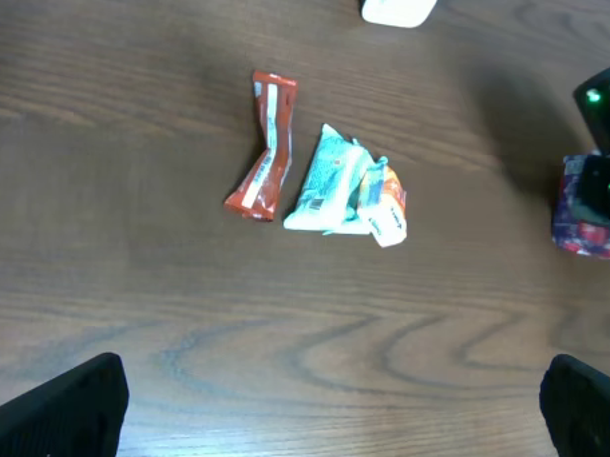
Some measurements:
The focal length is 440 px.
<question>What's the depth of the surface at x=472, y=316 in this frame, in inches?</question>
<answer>Depth: 19.2 in.</answer>
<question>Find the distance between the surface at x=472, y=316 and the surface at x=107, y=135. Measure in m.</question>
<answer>Best guess: 0.430 m.</answer>
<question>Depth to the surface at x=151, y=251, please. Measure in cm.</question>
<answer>The surface at x=151, y=251 sits about 41.2 cm away.</answer>
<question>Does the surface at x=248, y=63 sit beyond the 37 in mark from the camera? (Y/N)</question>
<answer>N.</answer>
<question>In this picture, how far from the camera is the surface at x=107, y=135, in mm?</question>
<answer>It's roughly 424 mm from the lens.</answer>
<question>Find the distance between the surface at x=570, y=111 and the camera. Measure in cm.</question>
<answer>Estimated at 60.7 cm.</answer>
